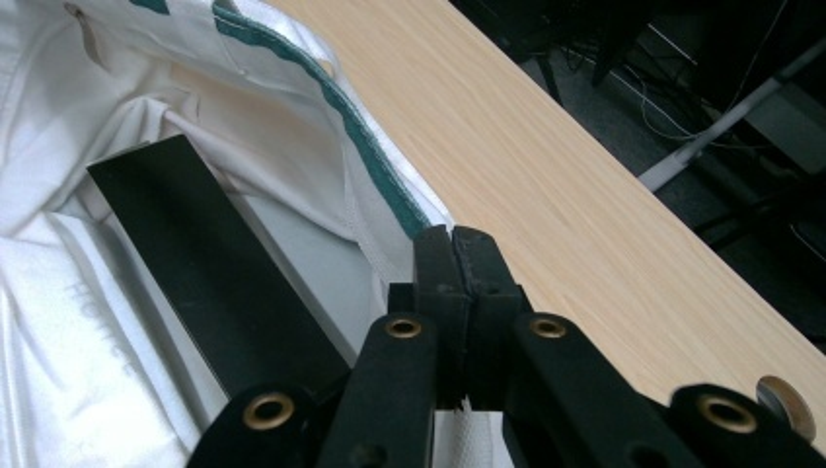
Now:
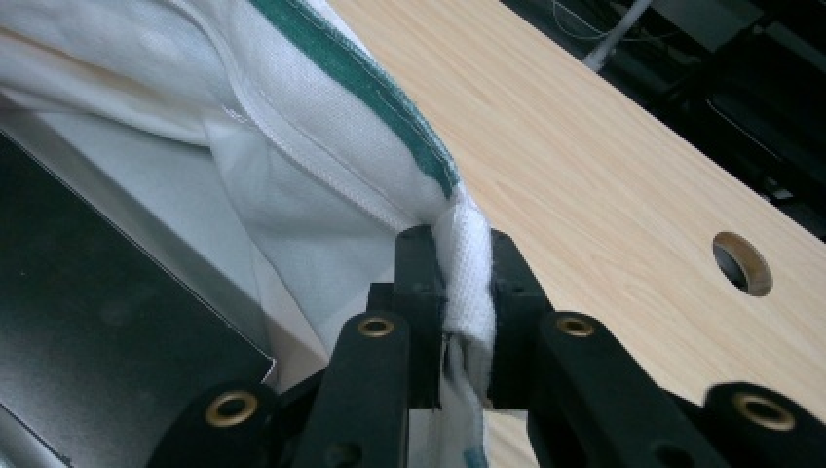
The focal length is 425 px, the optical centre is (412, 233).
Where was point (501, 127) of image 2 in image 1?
[575, 247]
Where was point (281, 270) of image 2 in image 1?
hidden
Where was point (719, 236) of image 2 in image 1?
[766, 379]
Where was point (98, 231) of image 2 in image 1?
[304, 304]
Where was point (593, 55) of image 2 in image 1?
[677, 155]
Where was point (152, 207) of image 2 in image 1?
[311, 275]
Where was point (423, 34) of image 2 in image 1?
[521, 158]
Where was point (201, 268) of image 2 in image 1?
[337, 327]
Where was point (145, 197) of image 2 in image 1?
[306, 267]
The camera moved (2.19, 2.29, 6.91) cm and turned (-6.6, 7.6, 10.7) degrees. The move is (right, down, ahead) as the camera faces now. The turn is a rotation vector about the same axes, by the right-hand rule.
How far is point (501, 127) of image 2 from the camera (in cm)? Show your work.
Same point in image 1: (575, 247)
Lens distortion: small
Without the rotation = (575, 247) rotated by (6.6, -7.6, -10.7) degrees = (510, 174)
Parallax in y = 174 - 127 = 47 px
Pixels from centre = 174 - 233 = -59 px
Depth = (focal length · move down - pixels from centre · move ahead) / parallax = (425 · 2.29 - (-59) · 6.91) / 47 = (973.25 - (-407.69)) / 47 = 1380.94 / 47 = 29.4 cm
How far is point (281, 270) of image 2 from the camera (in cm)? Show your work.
Same point in image 1: hidden, so can't triangulate
Estimated depth ≈ 18.2 cm
